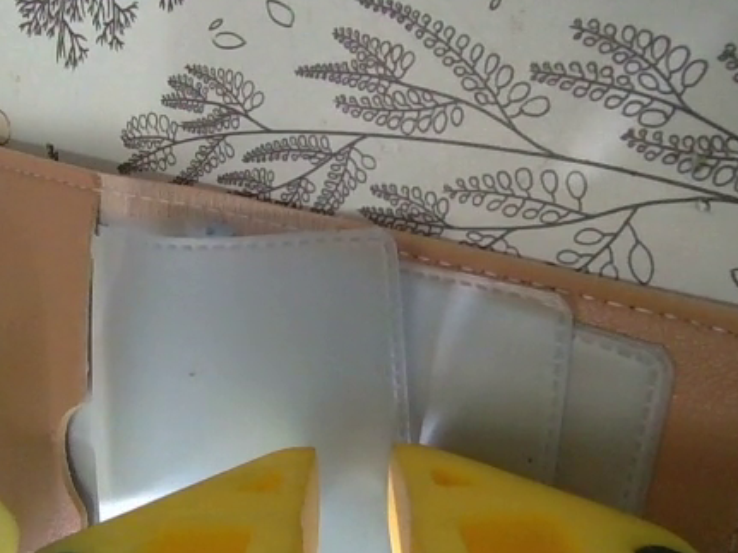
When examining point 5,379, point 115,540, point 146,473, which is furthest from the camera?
point 5,379

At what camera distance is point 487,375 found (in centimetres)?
9.1

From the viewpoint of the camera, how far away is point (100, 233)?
117 mm

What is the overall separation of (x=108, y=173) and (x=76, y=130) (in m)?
0.01

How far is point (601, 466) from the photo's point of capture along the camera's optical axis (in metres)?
0.09

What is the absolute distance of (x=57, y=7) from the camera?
0.377ft

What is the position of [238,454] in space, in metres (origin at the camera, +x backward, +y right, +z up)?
(-0.106, -0.020, -0.028)

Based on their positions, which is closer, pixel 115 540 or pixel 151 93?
pixel 115 540

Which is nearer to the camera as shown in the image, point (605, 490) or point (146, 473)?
point (605, 490)

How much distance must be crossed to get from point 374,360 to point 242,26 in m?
0.05

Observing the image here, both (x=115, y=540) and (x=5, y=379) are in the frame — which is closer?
(x=115, y=540)

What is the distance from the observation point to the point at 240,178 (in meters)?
0.10

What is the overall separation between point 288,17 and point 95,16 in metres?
0.04

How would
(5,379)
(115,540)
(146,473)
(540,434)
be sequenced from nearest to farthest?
(115,540) → (540,434) → (146,473) → (5,379)

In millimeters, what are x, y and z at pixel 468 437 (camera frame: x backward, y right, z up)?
(-94, 14, -22)

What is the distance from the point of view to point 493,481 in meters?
0.08

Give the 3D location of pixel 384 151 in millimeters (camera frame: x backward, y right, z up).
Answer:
(-91, 2, 17)

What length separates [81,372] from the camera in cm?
12.7

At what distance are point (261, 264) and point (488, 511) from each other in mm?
46

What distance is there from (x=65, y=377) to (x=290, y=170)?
6.7 centimetres

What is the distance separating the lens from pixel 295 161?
98 millimetres

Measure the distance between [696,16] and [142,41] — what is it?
0.08 meters

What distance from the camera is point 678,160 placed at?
0.07 m
